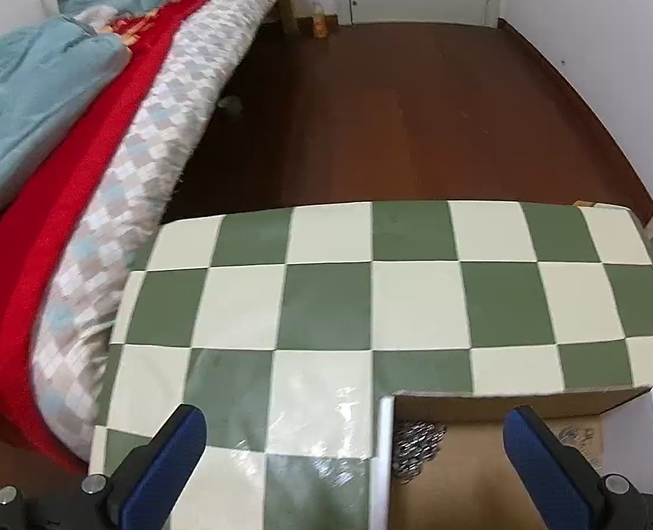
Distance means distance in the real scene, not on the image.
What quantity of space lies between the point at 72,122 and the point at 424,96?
1163 millimetres

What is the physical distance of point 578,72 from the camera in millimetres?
1046

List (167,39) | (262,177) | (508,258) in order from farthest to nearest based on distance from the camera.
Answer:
(262,177) > (167,39) > (508,258)

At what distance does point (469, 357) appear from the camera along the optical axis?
25.3 centimetres

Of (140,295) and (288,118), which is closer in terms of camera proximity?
(140,295)

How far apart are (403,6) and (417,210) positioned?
6.489 feet

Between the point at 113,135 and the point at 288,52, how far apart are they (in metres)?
1.454

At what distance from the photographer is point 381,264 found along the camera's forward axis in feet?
1.013

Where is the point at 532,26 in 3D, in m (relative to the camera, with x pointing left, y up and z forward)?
(-0.982, 1.231, 1.300)

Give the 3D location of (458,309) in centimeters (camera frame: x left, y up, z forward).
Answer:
(-10.6, -3.4, 27.6)

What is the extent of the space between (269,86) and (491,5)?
1.403m

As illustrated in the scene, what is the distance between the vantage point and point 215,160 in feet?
3.793

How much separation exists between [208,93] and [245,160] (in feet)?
1.700

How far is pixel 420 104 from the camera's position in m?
1.203

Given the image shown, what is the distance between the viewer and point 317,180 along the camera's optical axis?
102.8 cm

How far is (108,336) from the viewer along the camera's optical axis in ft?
1.107

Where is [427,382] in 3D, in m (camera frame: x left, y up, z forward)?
(-0.073, -0.086, 0.247)

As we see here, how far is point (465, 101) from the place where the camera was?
3.934 ft

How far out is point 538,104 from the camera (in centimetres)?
117.3

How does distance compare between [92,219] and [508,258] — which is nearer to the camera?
[508,258]

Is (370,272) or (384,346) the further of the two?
(370,272)

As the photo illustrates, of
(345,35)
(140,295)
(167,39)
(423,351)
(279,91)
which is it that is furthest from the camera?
(345,35)

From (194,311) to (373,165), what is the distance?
83.6 centimetres
